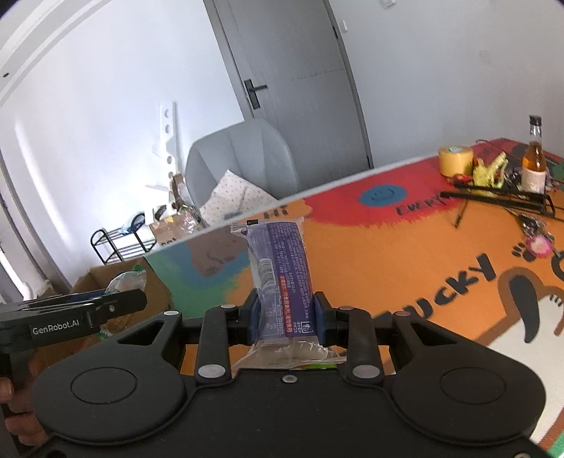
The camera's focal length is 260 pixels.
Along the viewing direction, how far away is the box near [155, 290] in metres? about 0.32 metres
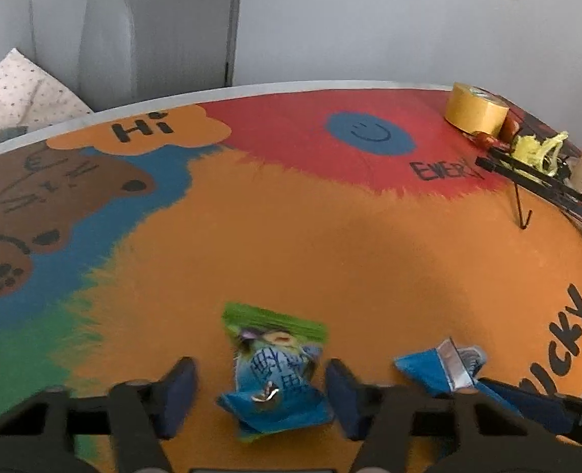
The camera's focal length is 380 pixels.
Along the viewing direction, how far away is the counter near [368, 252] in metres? about 0.24 metres
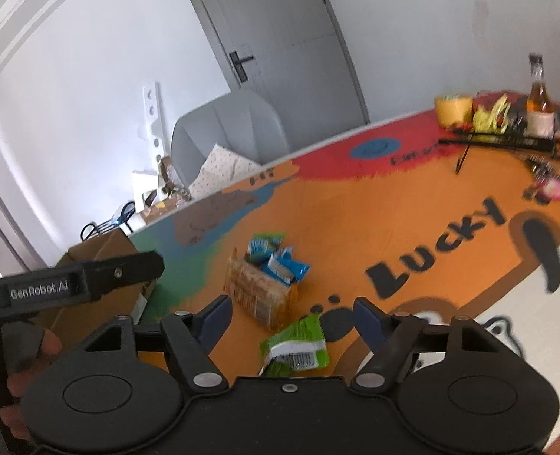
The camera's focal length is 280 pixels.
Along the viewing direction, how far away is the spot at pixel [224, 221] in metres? about 0.45 metres
